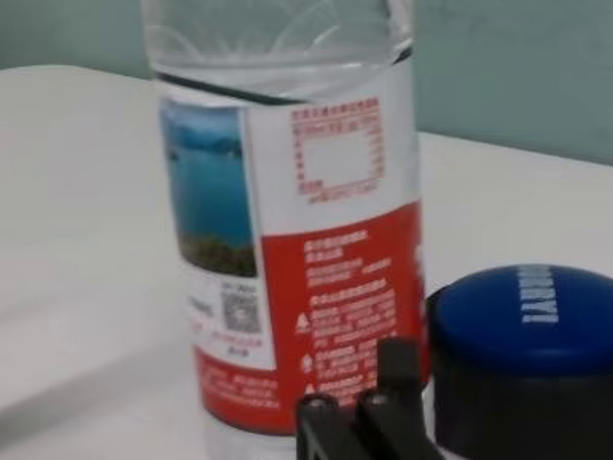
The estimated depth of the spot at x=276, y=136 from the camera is 21 centimeters.
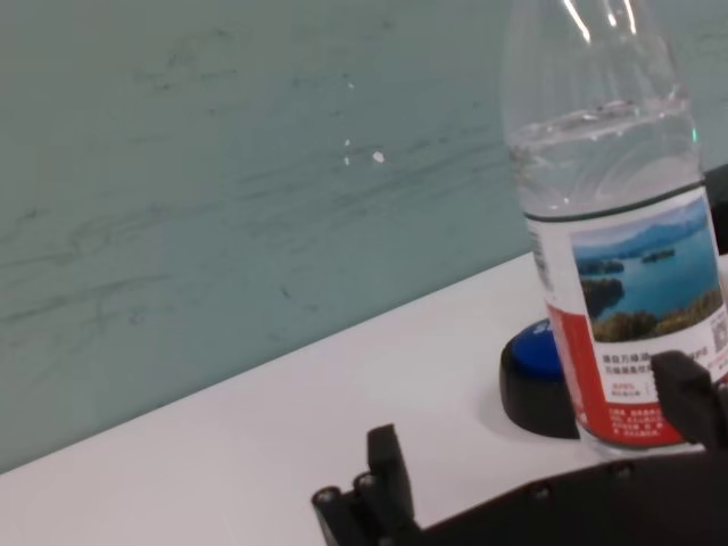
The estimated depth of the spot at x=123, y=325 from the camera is 50 centimeters.
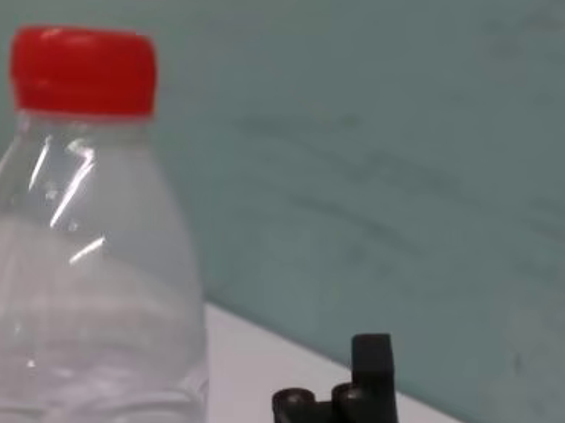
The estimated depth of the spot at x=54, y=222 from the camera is 21 centimeters.
